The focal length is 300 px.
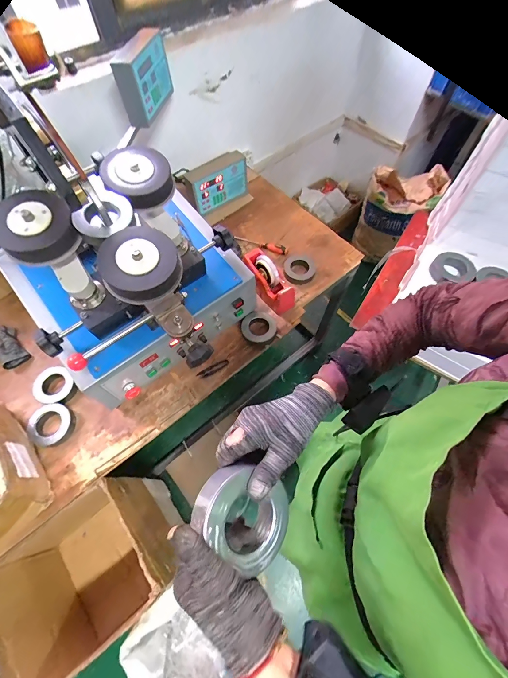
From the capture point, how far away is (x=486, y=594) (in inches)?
7.83

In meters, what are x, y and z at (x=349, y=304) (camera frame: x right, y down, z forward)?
(0.513, -0.186, 1.614)

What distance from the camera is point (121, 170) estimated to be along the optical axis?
1.911 feet

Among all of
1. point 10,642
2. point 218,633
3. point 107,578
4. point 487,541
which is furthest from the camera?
point 107,578

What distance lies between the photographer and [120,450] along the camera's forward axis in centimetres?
77.1

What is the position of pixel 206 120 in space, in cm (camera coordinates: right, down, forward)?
(-19.8, -90.5, 125.0)

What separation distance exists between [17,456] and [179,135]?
1.33 m

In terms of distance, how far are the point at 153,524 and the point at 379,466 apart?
811 millimetres

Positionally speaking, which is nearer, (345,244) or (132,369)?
(132,369)

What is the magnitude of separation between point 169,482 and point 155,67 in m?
1.44

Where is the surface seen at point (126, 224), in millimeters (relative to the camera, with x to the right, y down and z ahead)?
(-235, -210, 554)

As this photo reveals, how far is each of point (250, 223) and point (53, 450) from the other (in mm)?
941

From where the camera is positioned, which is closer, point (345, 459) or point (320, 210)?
point (345, 459)

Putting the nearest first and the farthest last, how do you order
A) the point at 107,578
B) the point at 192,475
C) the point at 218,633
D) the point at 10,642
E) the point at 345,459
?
the point at 218,633
the point at 345,459
the point at 10,642
the point at 107,578
the point at 192,475

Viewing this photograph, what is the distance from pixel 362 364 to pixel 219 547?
0.816ft

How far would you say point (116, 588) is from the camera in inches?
35.81

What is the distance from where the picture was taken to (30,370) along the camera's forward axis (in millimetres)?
866

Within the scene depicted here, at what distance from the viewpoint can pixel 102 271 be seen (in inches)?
20.22

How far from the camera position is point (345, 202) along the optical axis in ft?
5.90

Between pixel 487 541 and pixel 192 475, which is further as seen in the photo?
pixel 192 475

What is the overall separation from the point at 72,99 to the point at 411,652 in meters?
1.28

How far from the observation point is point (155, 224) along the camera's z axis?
685 mm

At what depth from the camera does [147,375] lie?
780 millimetres
